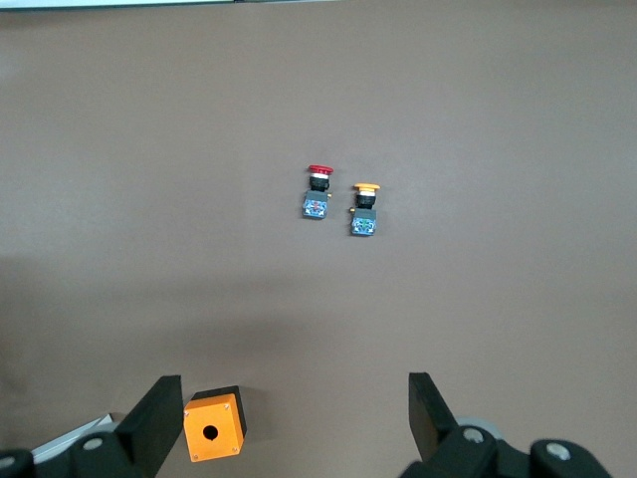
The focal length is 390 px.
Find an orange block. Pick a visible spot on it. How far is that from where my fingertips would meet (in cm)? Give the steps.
Where the fingertips would meet: pixel (295, 380), depth ≈ 16.4 cm
Orange block: pixel (213, 415), depth ≈ 54.9 cm
Forward = object depth − fingertip depth = 54.9 − 16.4 = 38.5 cm
Right of the fingertips ≈ -14.3 cm
Down from the fingertips ≈ 19.1 cm
Total distance = √(forward² + right² + down²) = √(38.5² + (-14.3)² + 19.1²) = 45.3 cm
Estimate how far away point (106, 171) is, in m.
0.598
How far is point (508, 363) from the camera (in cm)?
61.1
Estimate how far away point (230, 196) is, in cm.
60.0
